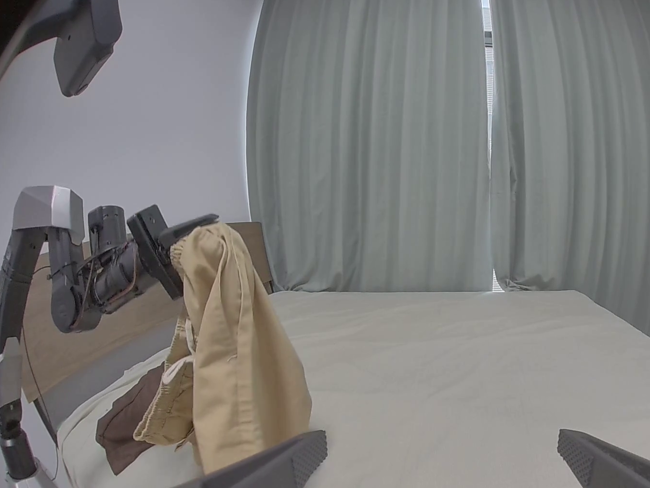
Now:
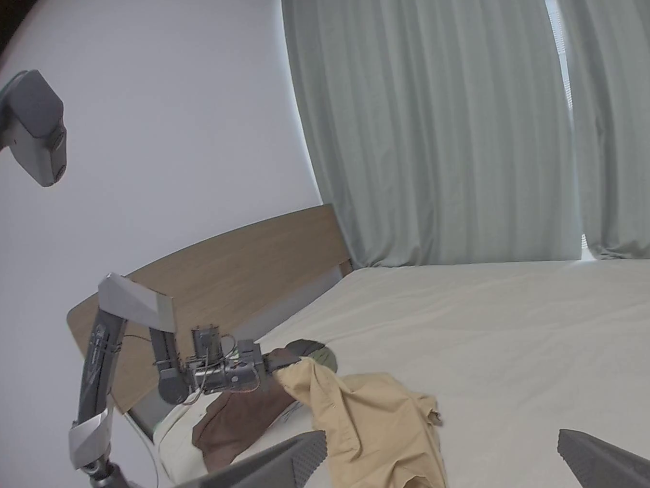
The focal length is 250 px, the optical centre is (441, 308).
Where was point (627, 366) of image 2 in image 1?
[527, 366]
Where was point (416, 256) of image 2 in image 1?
[337, 282]
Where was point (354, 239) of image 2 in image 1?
[278, 261]
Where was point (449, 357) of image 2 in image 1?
[364, 363]
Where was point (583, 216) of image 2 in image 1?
[493, 253]
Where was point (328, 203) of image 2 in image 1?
[258, 221]
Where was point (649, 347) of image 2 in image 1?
[548, 352]
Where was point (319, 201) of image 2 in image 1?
[249, 218]
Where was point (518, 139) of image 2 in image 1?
[441, 182]
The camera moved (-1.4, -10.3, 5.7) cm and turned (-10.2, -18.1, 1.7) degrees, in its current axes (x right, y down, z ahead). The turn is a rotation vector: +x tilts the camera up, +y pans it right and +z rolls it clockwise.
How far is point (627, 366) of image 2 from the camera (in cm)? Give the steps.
In image 1: (527, 366)
Lens distortion: too large to triangulate
Depth by eye ≈ 51.2 cm
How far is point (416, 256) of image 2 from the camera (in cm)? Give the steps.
In image 1: (337, 282)
Lens distortion: small
Corrected for the turn = (337, 282) rotated by (10.2, 18.1, -1.7) degrees = (418, 241)
Shift in y = 241 - 256 = -15 px
Pixels from centre = 241 - 308 = -67 px
Depth = (focal length · move down - pixels from centre · move ahead) / shift = (250 · (-10.3) - (-67) · 5.7) / (-15) = (-2575 - (-381.9)) / (-15) = -2193.1 / (-15) = 146.2 cm
